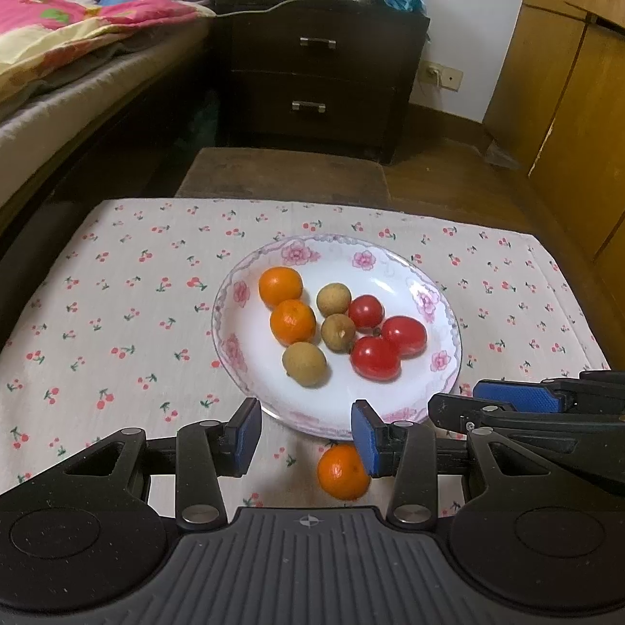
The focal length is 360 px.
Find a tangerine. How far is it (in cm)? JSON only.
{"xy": [279, 283], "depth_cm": 26.8}
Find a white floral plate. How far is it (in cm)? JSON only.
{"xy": [249, 352], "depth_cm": 25.4}
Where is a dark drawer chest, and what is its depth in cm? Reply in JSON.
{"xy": [316, 74], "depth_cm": 79.5}
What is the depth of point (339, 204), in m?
0.42
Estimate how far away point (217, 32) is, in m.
0.68
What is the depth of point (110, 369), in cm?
23.9
